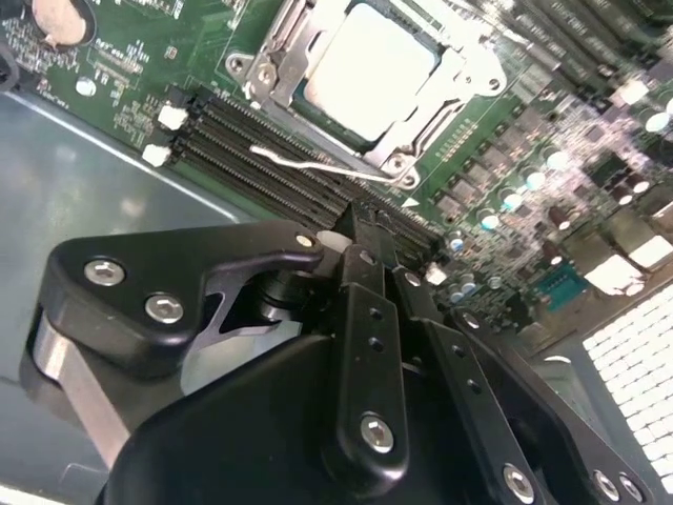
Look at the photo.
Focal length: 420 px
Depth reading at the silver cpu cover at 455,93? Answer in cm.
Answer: 17.4 centimetres
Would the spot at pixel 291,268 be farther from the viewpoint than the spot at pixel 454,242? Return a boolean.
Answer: False
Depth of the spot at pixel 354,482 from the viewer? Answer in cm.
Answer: 5.8 centimetres
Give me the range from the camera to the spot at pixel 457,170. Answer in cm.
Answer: 20.0 centimetres
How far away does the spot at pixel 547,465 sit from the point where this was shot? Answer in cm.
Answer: 8.5 centimetres
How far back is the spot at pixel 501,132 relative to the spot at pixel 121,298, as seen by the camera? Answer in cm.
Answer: 11.7 centimetres
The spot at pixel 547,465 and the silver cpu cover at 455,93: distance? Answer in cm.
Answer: 14.2 centimetres
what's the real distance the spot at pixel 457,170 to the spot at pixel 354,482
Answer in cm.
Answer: 16.8 centimetres
